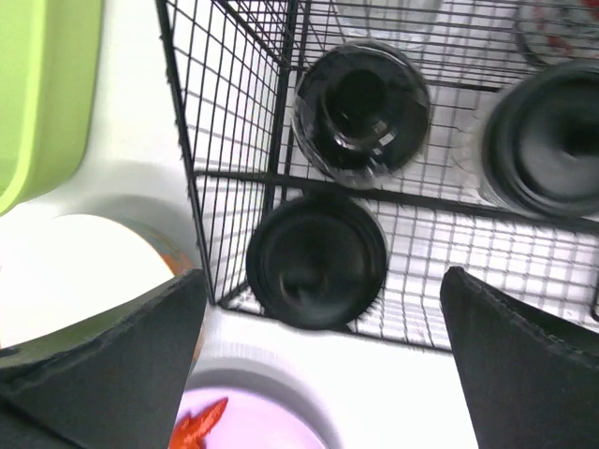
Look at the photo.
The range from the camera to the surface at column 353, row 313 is 17.0 centimeters.
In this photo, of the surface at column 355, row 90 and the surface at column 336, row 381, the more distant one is the surface at column 336, row 381.
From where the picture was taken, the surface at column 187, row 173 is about 17.1 centimeters away.
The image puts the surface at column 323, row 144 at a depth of 16.2 centimeters.
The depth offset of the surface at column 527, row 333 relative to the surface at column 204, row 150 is -25.3 centimeters.
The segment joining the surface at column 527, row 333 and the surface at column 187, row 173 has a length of 13.7 centimeters.
